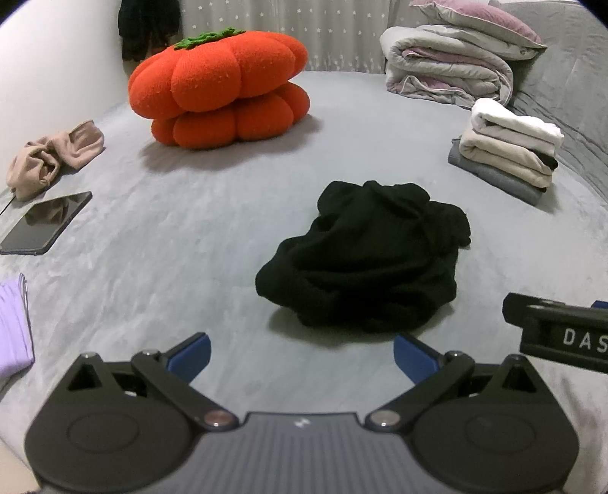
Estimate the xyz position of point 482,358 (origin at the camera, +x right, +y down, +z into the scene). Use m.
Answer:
(0.158, 0.080, 0.206)

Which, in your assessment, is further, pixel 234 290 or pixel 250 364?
pixel 234 290

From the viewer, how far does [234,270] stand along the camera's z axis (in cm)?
28.6

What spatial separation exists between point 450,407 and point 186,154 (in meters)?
0.581

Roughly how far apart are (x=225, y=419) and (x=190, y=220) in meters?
0.328

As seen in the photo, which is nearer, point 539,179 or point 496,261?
point 496,261

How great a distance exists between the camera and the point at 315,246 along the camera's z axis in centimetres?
20.7

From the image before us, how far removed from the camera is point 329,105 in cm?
70.3

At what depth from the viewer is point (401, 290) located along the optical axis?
213 millimetres

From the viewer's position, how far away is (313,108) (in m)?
0.680

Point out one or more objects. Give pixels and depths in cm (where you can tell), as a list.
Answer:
- tablet (46, 222)
- pumpkin cushion (220, 91): 38.3 cm

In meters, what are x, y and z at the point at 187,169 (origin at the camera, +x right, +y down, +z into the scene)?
(-0.205, -0.175, 0.453)

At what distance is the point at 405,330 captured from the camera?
0.230 meters

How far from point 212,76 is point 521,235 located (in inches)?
20.41

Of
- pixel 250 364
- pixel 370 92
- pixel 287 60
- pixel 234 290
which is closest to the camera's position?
pixel 250 364

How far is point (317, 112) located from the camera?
2.136ft

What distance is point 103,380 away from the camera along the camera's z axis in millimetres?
67

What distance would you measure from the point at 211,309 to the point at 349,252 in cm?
13.7
